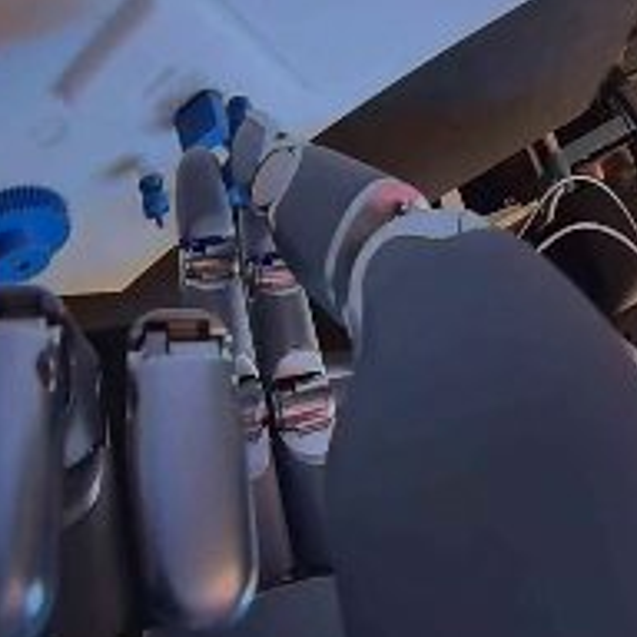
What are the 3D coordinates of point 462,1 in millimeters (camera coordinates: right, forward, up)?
(77, 215, 141)

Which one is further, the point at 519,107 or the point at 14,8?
the point at 519,107

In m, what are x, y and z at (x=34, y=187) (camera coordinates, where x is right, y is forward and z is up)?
(-0.140, 0.193, 0.050)

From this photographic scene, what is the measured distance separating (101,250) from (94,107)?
0.445 feet

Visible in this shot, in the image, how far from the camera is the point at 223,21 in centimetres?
16.1

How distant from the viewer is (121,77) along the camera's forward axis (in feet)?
0.533

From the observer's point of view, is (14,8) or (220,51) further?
(220,51)

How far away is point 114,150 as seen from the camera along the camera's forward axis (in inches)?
7.97

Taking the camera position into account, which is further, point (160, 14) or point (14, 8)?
point (160, 14)

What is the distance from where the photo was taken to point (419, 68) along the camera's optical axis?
0.272 metres

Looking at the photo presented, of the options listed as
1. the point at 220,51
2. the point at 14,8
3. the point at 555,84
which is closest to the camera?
the point at 14,8

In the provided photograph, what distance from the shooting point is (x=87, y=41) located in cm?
13.9

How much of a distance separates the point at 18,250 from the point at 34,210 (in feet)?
0.059

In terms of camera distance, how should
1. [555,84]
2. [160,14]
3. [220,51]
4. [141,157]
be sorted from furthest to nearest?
1. [555,84]
2. [141,157]
3. [220,51]
4. [160,14]

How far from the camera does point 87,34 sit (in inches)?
5.39

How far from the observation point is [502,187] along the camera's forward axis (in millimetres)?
1585

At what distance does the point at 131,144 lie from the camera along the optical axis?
20.4 centimetres

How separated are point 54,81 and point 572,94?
54.3cm

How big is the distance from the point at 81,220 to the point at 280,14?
154mm

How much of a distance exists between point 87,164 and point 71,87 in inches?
2.03

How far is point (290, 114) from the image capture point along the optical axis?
0.813 feet

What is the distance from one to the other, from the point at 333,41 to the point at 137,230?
0.171m

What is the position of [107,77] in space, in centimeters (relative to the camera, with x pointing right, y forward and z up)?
(-8.5, 15.9, 7.5)
